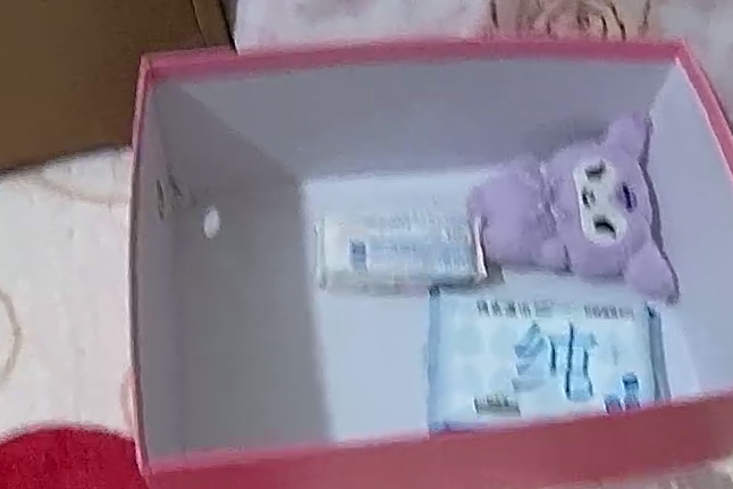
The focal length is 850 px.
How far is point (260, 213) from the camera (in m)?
0.47
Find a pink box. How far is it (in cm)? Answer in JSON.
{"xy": [277, 389], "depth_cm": 42.2}
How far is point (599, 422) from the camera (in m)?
0.34
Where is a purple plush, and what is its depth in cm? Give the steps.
Location: (580, 210)
Opposite edges: (481, 239), (655, 207)
Span in the image = sqrt((655 - 481)^2 + (239 - 207)^2) = 177 px
Real span ≈ 10.2 cm
Depth = focal length * real span / span in the image = 850 * 10.2 / 177 = 49.0 cm
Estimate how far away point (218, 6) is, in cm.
45.0
